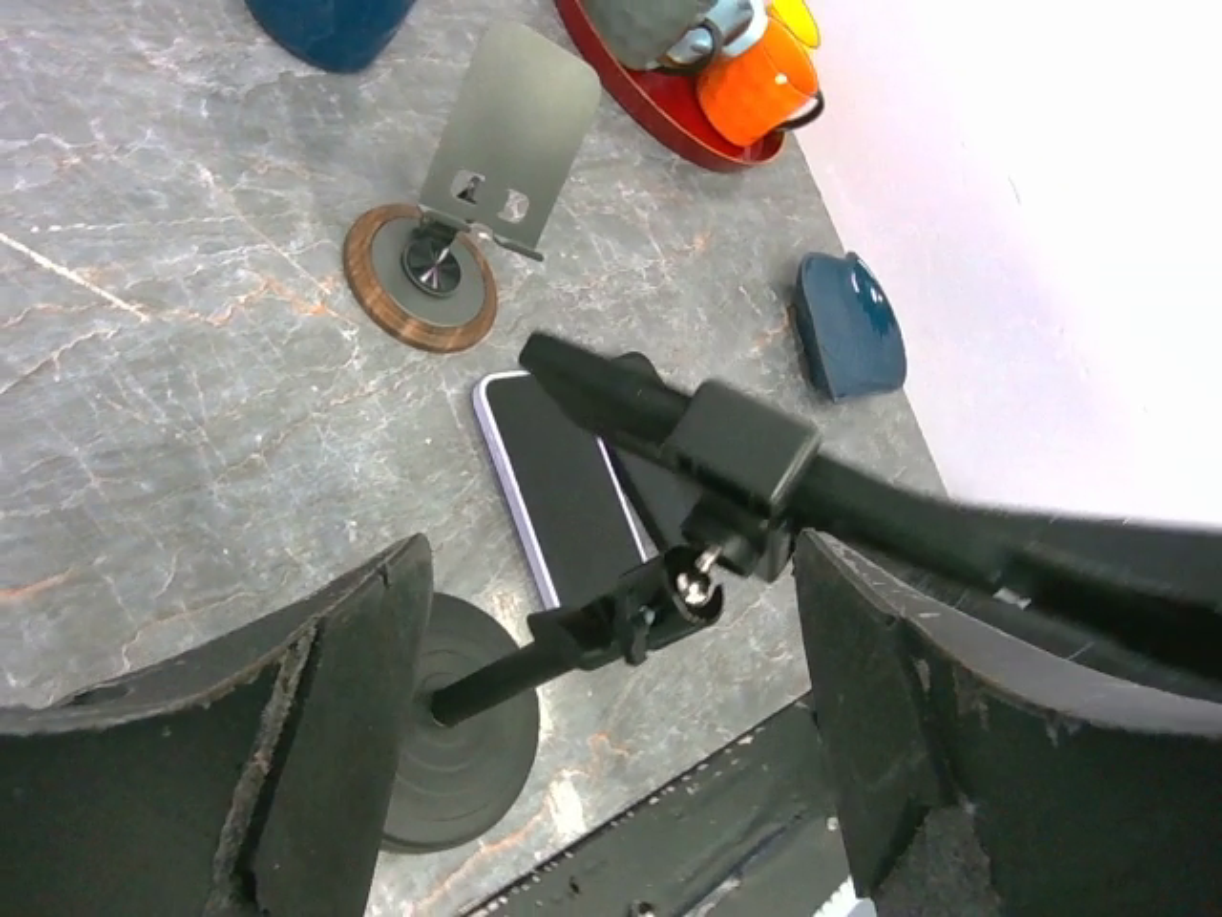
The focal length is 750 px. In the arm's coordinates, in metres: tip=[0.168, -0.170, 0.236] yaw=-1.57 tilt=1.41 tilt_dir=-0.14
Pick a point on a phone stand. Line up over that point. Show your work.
Phone stand: pixel (417, 272)
Where the gripper would land: (263, 703)
Error right in the image ≈ 0.030 m
Error up in the image ≈ 0.234 m
Image right, in the arm's axes = (cos(yaw), sin(yaw)) = (cos(-1.57), sin(-1.57)) = (0.001, -1.000)
Image up, in the arm's axes = (-sin(yaw), cos(yaw)) = (1.000, 0.001)
Move = error right × image right + error up × image up = 0.030 × (0.001, -1.000) + 0.234 × (1.000, 0.001) = (0.234, -0.030) m
New position = tip + move = (0.168, -0.170) + (0.234, -0.030) = (0.402, -0.200) m
Distance to move = √(0.234² + (-0.030)²) = 0.236 m
Lined up before the move (within 0.02 m)? 0.236 ≥ 0.02, so no
